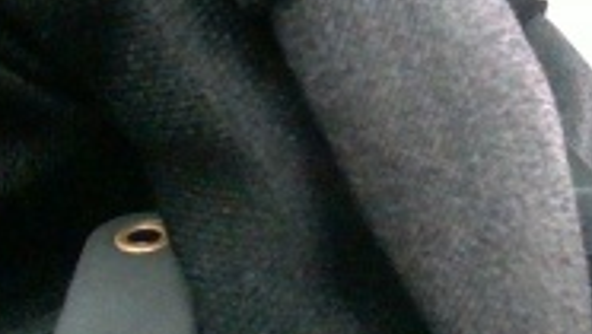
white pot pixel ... Not visible.
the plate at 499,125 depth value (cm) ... Not in frame.
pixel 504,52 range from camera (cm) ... 7
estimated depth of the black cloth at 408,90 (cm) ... 6
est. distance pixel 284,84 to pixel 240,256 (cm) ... 2
